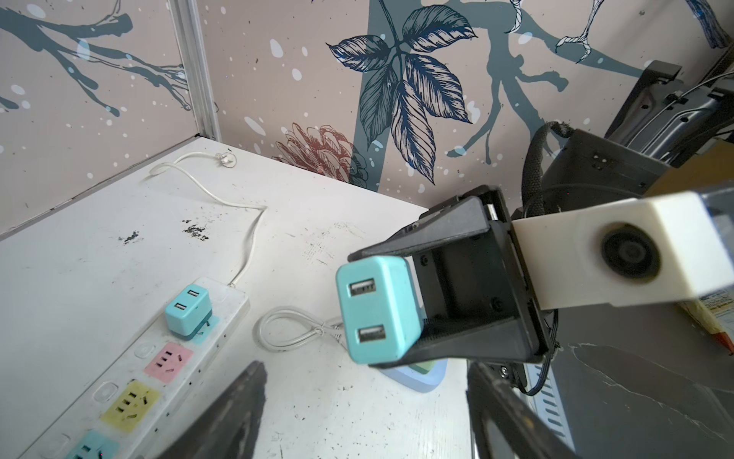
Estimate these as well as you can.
**Question:** If you slide a card upward over the picture from the bottom, which of the teal plug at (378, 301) or the power strip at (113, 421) disappears sooner?
**Answer:** the power strip

**Question:** If a depth map placed the power strip at the distance where the teal plug really is, would the mapped distance for the power strip be too high or too low?
**Answer:** too low

**Question:** To approach the teal plug from the side away from the power strip, do I come in from the right or left, in the camera view?
**Answer:** right

**Question:** Ranking the objects by how close they appear to the image's bottom edge, closest first, does the power strip rank above the teal plug?
**Answer:** yes

**Question:** Picture this frame reflected across its vertical center line. On which side of the power strip, right or left, does the teal plug land?
**Answer:** left

**Question:** If they were exactly equal in size, which would fill less of the frame: the teal plug or the power strip?
**Answer:** the power strip

